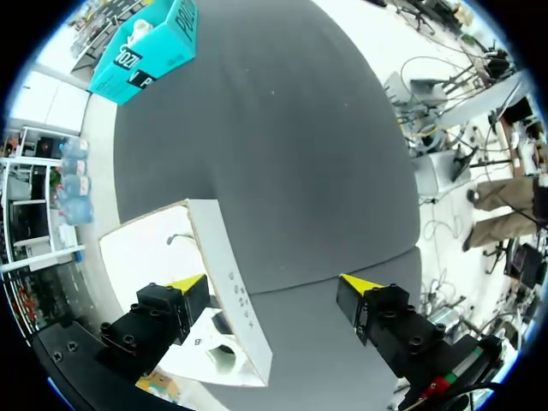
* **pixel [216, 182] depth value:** 31.8 centimetres.
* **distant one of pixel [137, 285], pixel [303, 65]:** Pixel [303, 65].
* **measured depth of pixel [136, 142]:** 33.4 centimetres.
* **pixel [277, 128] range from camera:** 30.3 centimetres.
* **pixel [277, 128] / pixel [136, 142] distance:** 35.6 centimetres.
